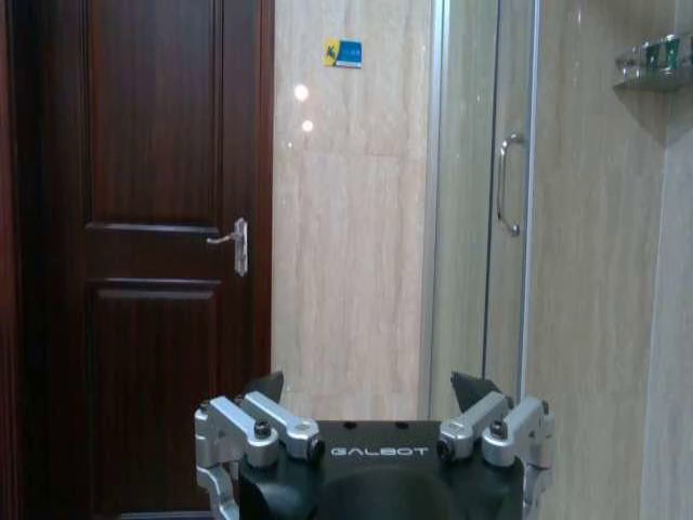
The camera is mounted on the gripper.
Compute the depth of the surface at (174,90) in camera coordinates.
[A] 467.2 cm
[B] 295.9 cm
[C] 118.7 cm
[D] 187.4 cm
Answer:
[C] 118.7 cm
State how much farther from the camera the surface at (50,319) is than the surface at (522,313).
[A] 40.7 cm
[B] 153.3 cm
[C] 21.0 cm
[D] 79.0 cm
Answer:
[A] 40.7 cm
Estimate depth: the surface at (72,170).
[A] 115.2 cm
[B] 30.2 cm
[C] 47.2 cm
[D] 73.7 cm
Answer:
[A] 115.2 cm
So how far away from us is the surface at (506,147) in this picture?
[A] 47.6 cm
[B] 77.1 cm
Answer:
[B] 77.1 cm
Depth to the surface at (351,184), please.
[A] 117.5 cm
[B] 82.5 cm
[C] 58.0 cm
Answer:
[A] 117.5 cm
